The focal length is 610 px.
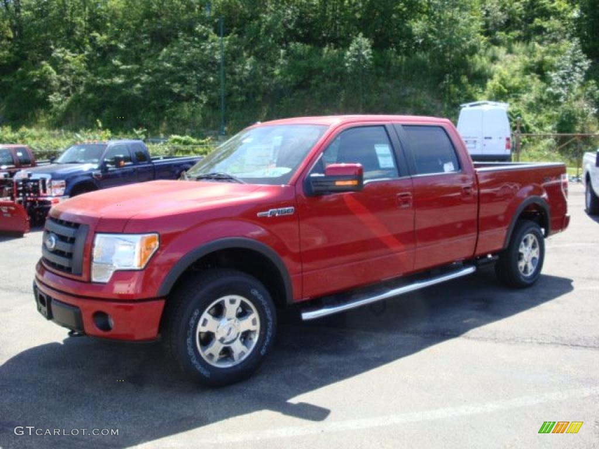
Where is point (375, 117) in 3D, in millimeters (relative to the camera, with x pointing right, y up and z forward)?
(693, 970, 5535)

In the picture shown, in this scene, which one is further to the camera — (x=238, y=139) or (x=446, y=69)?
(x=446, y=69)

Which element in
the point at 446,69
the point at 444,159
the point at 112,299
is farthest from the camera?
the point at 446,69

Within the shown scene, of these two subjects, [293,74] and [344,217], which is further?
[293,74]

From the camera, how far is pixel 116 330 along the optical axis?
397cm

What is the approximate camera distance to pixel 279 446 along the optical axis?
11.6 ft

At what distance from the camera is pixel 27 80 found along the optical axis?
4728cm

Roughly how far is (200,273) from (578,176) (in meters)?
19.0

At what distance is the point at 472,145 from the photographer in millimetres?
19578

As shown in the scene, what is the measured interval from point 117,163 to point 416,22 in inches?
1337

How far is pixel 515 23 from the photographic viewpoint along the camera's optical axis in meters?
44.7

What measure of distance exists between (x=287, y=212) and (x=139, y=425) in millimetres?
1795

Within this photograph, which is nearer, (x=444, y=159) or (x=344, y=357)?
(x=344, y=357)

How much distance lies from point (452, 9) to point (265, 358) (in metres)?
39.4

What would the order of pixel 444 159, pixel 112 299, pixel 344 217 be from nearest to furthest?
pixel 112 299 → pixel 344 217 → pixel 444 159

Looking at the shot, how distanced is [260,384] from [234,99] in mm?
37884

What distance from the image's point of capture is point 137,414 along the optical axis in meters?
3.93

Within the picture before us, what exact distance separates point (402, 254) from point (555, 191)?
287 cm

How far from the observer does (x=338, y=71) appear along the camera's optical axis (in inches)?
1578

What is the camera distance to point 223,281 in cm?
423

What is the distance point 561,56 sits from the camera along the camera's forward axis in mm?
34875

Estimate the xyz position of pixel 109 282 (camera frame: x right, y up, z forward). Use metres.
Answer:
(-1.23, -0.37, 3.96)

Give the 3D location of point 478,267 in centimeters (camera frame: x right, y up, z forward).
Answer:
(188, -45, 641)
